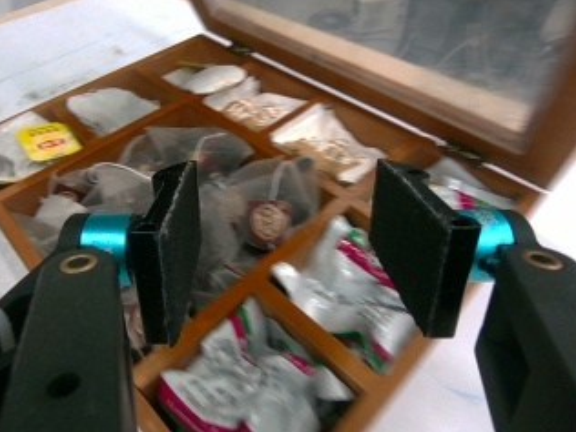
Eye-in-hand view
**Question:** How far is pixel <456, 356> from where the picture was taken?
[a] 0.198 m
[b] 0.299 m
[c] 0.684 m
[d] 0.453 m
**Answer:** a

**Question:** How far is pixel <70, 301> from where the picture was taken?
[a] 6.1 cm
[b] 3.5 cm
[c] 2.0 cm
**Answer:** a

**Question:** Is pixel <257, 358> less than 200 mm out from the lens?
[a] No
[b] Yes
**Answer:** b

